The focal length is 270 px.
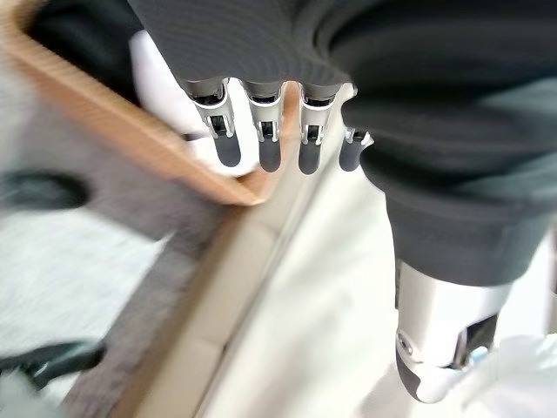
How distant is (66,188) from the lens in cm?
47.7

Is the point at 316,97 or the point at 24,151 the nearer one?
the point at 316,97

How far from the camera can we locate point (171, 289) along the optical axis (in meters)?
0.63

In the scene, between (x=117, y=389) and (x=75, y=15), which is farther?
(x=117, y=389)

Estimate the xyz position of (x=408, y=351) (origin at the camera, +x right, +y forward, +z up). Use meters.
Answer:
(0.039, 0.087, -0.040)

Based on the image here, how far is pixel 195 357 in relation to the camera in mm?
433

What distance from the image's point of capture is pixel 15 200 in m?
0.44

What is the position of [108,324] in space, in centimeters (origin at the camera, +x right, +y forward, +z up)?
(-36.7, 55.5, -20.4)

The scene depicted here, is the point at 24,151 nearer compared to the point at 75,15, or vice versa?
the point at 75,15

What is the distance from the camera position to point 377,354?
0.41 m

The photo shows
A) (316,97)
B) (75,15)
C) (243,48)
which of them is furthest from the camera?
(75,15)

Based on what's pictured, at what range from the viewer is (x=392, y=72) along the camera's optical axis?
52mm

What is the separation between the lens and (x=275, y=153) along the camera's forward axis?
166 mm

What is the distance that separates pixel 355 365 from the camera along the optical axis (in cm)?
40.1

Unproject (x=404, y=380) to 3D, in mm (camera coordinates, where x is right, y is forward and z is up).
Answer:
(42, 97, -55)

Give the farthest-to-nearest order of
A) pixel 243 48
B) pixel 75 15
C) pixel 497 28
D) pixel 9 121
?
1. pixel 9 121
2. pixel 75 15
3. pixel 243 48
4. pixel 497 28

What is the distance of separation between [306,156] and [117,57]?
1.189 feet

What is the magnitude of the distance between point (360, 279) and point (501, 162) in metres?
0.41

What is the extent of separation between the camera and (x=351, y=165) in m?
0.15

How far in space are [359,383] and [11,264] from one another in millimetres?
605

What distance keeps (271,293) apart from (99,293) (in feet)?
1.19

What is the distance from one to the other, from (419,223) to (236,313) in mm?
444

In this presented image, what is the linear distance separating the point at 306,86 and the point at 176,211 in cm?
57.9
